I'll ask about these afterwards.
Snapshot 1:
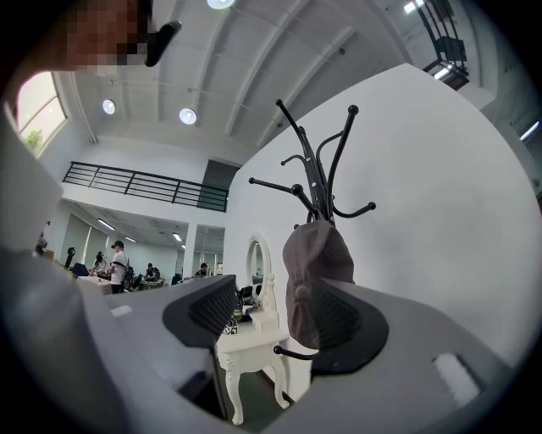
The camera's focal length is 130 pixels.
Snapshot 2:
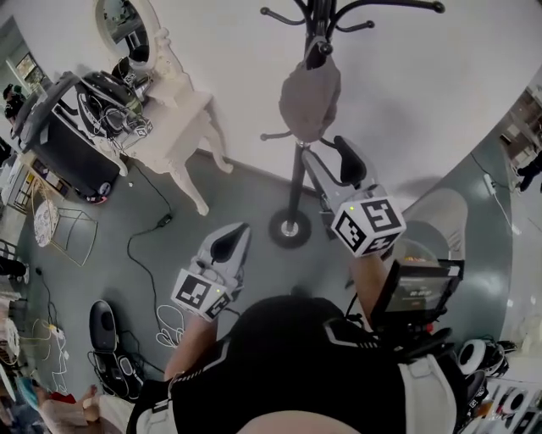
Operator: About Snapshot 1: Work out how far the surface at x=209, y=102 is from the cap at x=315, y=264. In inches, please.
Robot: About 222.2 inches, straight-line.
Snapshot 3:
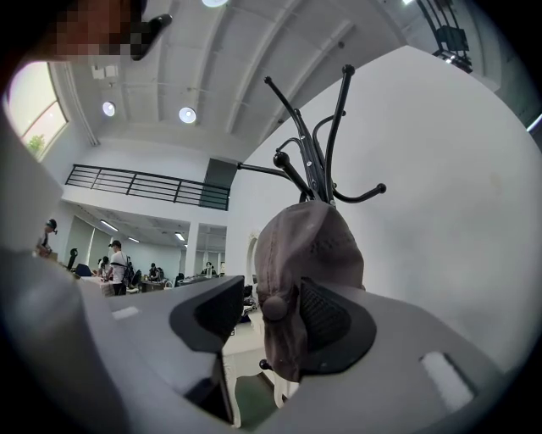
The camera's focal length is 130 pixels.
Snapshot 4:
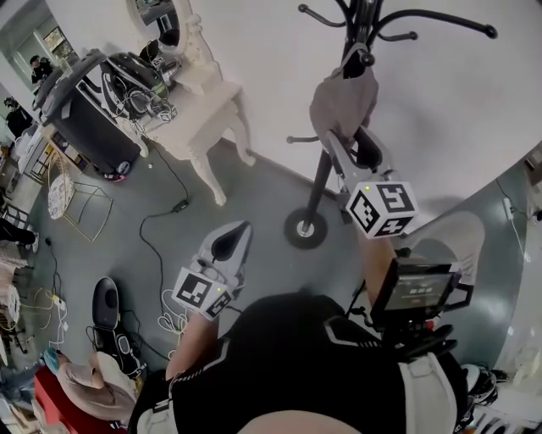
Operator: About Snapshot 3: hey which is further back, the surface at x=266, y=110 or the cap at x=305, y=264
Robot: The surface at x=266, y=110 lies farther out.
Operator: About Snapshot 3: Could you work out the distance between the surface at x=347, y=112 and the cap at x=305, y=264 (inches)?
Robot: Estimated: 31.1 inches.
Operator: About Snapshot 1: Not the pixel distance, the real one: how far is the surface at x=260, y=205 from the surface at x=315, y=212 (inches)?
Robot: Approximately 50.3 inches.
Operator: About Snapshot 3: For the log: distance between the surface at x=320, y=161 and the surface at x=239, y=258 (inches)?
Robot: The distance is about 74.1 inches.
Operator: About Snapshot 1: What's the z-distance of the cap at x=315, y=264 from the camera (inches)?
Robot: 6.0 inches from the camera.
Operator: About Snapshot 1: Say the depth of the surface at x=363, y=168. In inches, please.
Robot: I'd estimate 19.0 inches.
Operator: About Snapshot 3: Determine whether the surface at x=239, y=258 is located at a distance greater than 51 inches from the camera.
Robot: Yes
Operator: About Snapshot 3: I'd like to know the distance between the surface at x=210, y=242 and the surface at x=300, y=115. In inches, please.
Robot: 222.0 inches
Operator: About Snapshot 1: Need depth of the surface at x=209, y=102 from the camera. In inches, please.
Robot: Around 131.8 inches.
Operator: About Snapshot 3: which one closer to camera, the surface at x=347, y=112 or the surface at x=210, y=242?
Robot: It's the surface at x=347, y=112.
